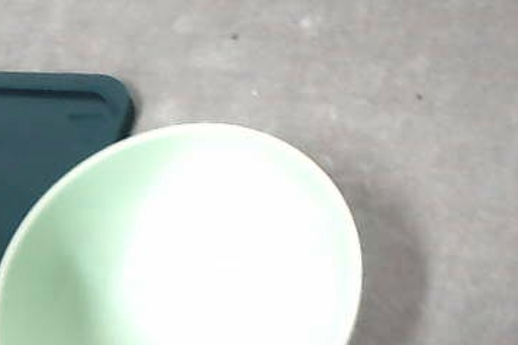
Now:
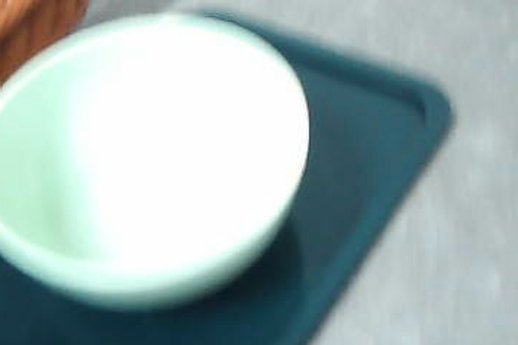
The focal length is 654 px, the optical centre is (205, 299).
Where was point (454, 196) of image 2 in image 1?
hidden
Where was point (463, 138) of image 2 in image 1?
[148, 116]
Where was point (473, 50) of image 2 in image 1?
[146, 34]
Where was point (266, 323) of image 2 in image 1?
hidden
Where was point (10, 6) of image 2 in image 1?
out of view
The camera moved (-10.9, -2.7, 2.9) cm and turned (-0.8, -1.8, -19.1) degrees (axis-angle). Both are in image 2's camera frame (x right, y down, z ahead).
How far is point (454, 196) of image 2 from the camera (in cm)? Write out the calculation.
Same point in image 1: hidden, so can't triangulate
Estimated depth ≈ 30.0 cm
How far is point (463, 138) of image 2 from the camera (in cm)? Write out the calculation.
Same point in image 1: (148, 116)
Lens distortion: small
Without the rotation = (148, 116) rotated by (0.8, 1.8, 19.1) degrees = (233, 101)
Parallax in x = 233 − 463 = -230 px
Pixels from centre = 233 − 205 = 28 px
Depth = (focal length × move right − pixels from centre × move ahead) / parallax = (654 × (-10.9) − 28 × 2.9) / (-230) = (-7128.6 − 81.2) / (-230) = -7209.8 / (-230) = 31.3 cm
